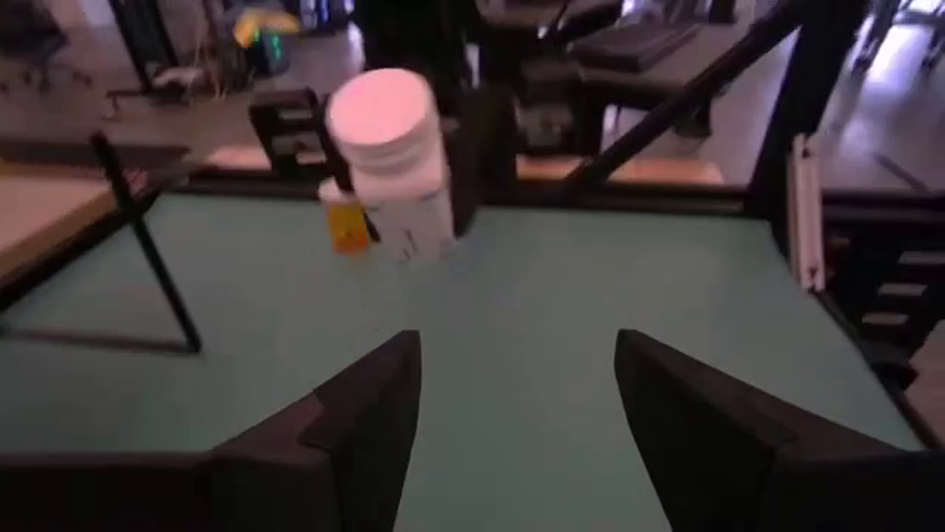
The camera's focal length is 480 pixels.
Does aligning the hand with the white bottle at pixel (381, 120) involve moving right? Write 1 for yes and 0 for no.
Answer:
0
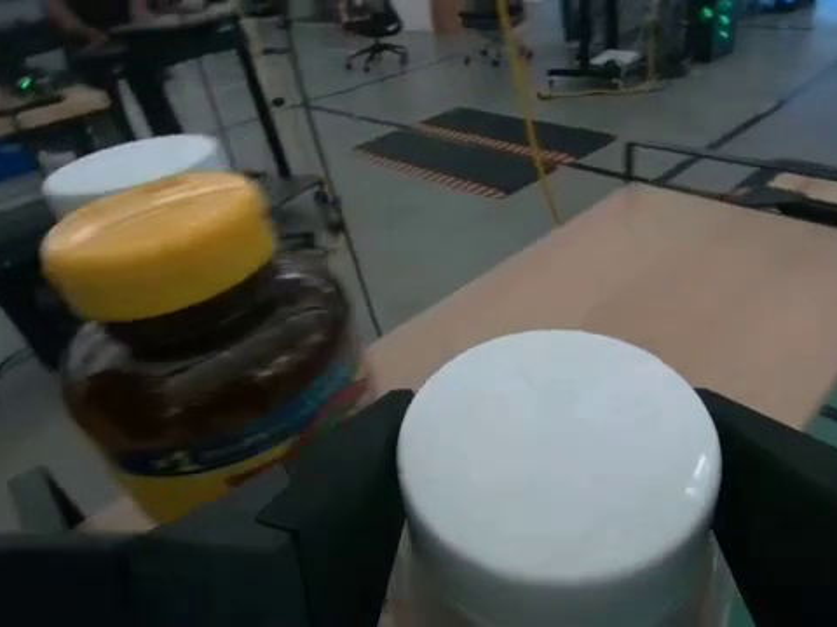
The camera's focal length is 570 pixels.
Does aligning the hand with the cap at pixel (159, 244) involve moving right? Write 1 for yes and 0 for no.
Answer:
0
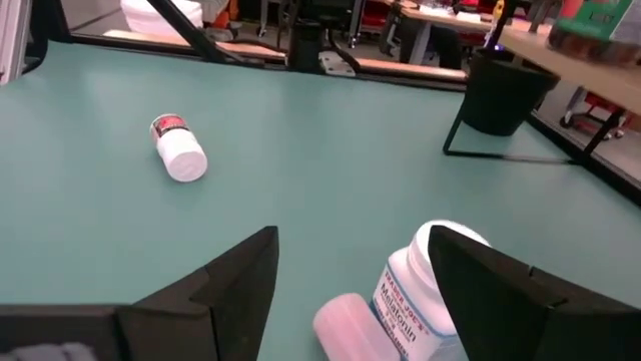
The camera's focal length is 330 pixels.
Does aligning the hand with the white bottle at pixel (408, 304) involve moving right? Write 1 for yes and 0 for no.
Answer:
1
